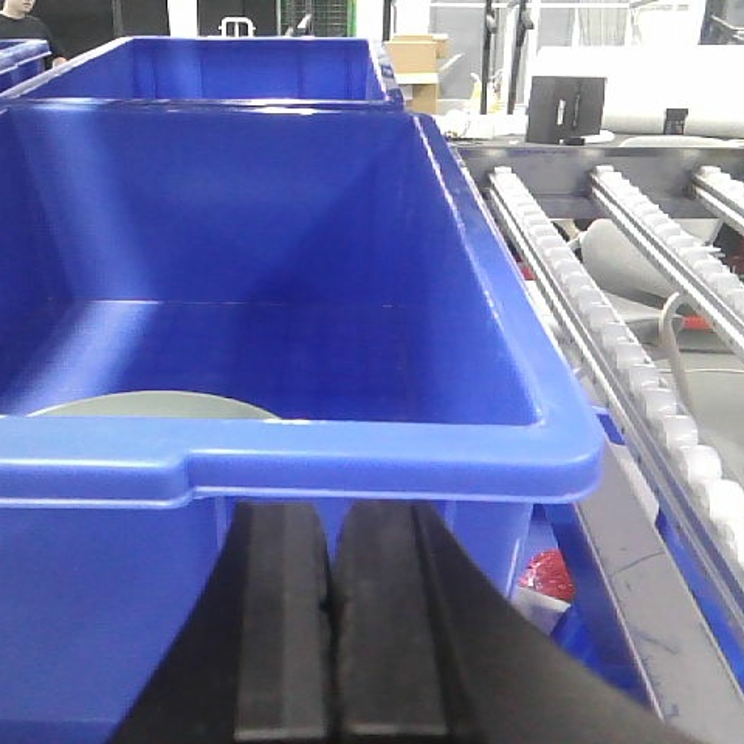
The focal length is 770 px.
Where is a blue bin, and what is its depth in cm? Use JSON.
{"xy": [320, 73], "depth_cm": 102.5}
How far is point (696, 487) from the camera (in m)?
0.480
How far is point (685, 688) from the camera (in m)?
0.323
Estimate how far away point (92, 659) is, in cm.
27.6
